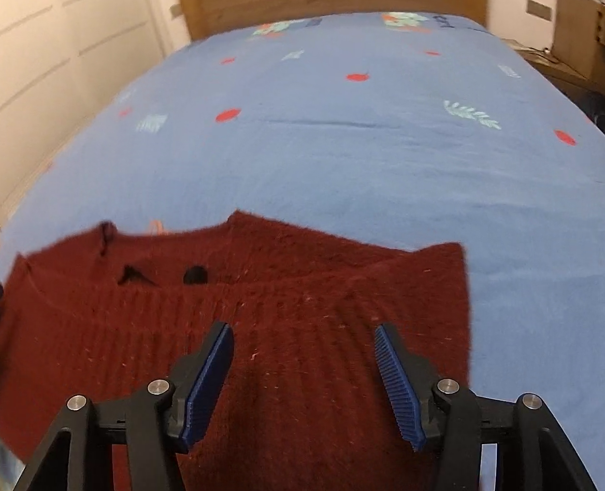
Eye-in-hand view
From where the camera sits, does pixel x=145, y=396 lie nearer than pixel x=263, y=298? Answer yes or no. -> yes
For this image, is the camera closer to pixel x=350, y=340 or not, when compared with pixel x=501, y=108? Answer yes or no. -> yes
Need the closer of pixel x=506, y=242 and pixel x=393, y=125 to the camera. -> Pixel x=506, y=242, by the look of it.
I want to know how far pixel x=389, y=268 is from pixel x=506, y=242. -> Around 12.8 centimeters.
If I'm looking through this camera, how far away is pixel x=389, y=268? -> It's about 17.7 centimeters away.
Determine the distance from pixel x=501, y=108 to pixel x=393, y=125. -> ~22.1 centimeters
